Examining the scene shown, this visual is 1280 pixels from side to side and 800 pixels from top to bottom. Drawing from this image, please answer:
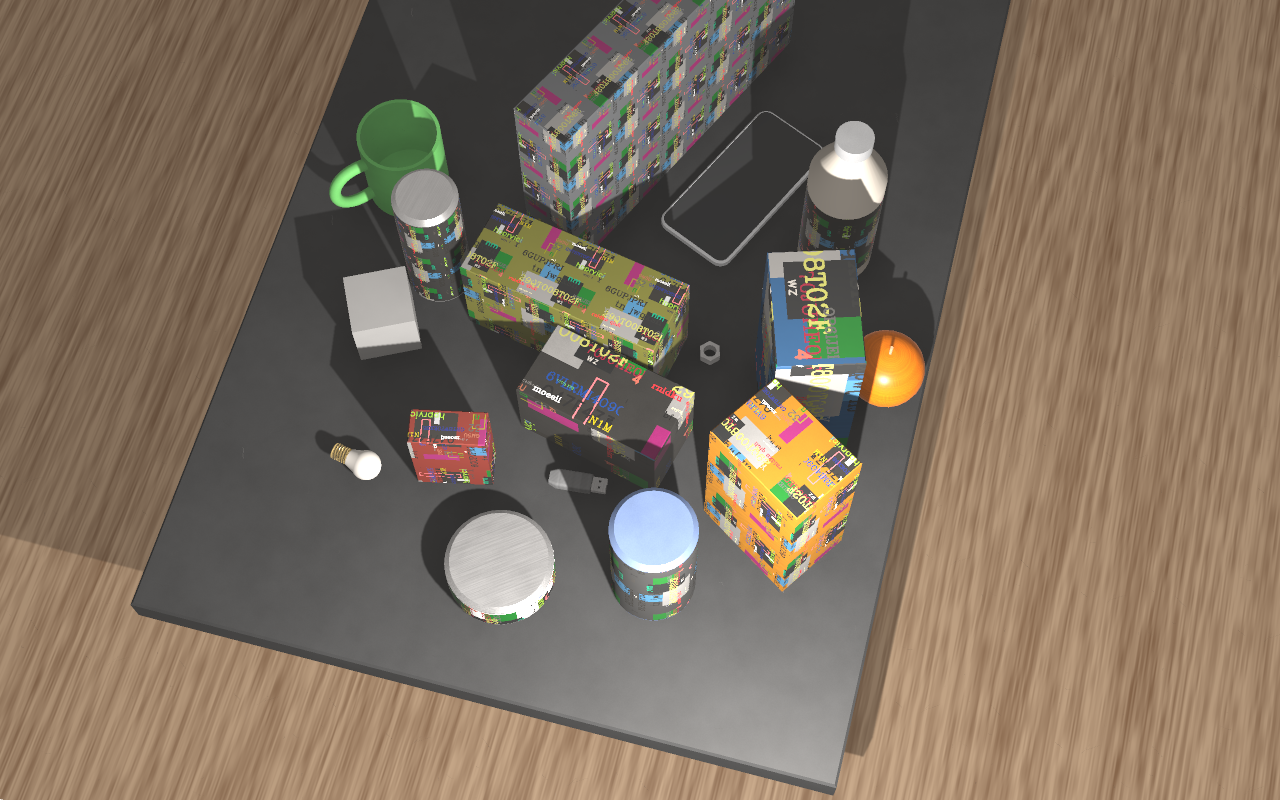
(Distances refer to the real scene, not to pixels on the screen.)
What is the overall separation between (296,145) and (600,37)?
1188mm

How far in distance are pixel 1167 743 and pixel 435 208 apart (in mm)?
1212

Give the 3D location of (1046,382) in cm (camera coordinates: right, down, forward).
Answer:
(52.2, -2.2, 237.5)

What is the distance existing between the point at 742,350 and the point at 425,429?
11.16 inches

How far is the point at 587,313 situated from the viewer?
1.445 m

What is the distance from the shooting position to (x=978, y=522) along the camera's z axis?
2.296 m

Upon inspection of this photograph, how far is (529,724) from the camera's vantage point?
7.199 feet

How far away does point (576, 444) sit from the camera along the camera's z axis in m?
1.479

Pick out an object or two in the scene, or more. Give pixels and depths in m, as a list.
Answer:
- can [500,567]: 1.422 m

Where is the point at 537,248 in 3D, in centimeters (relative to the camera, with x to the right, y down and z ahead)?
(-8.2, -12.0, 146.9)

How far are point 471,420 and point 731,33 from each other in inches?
15.52

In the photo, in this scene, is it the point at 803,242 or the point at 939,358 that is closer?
the point at 803,242

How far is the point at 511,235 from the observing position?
1474mm

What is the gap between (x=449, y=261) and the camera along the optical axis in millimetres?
1496

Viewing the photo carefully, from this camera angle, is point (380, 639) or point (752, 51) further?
point (752, 51)

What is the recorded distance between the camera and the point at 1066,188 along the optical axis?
2493mm

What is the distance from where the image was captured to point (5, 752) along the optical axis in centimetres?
218.4

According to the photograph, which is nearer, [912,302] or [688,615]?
[688,615]
